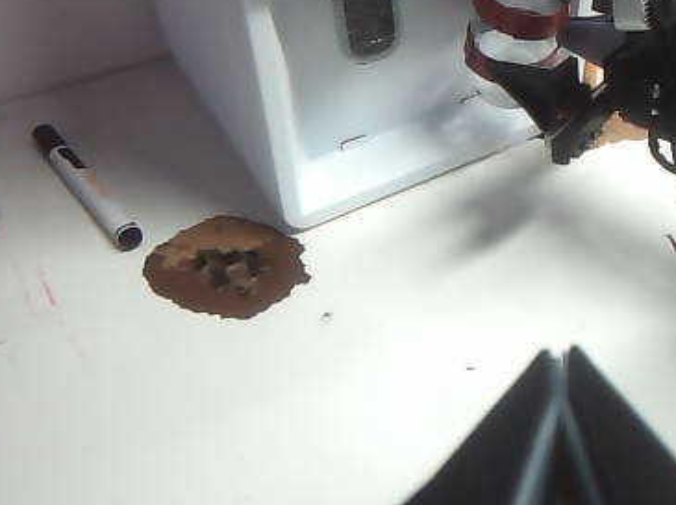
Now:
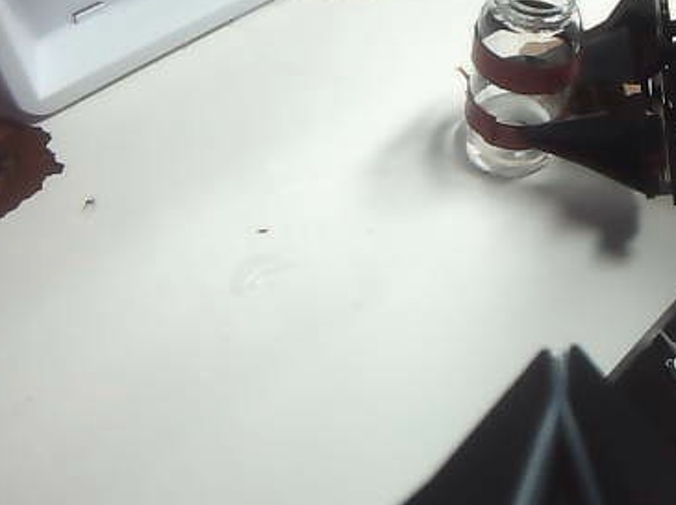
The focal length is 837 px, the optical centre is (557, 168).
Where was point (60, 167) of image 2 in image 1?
[307, 278]
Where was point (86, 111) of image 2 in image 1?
[337, 230]
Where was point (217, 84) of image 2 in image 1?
[449, 221]
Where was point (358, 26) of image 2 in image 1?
[579, 183]
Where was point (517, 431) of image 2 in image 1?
on the gripper
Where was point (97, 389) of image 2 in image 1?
[306, 497]
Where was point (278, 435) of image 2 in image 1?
out of view
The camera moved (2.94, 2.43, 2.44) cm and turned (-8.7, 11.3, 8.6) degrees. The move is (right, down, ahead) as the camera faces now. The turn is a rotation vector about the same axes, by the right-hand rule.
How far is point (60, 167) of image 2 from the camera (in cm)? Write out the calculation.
Same point in image 1: (307, 278)
Lens distortion: small
Without the rotation = (307, 278) rotated by (8.7, -11.3, -8.6) degrees = (130, 206)
Disparity in x = 130 - 60 = 70 px
Pixels from centre = 130 - 557 = -427 px
Depth = (focal length · move right - pixels from centre · move ahead) / disparity = (837 · 2.94 - (-427) · 2.44) / 70 = (2460.78 - (-1041.88)) / 70 = 3502.66 / 70 = 50.0 cm
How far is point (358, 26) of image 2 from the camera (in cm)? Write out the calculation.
Same point in image 1: (579, 183)
Lens distortion: small
Without the rotation = (579, 183) rotated by (8.7, -11.3, -8.6) degrees = (405, 64)
Disparity in x = 405 - 358 = 47 px
Pixels from centre = 405 - 557 = -152 px
Depth = (focal length · move right - pixels from centre · move ahead) / disparity = (837 · 2.94 - (-152) · 2.44) / 47 = (2460.78 - (-370.88)) / 47 = 2831.66 / 47 = 60.2 cm
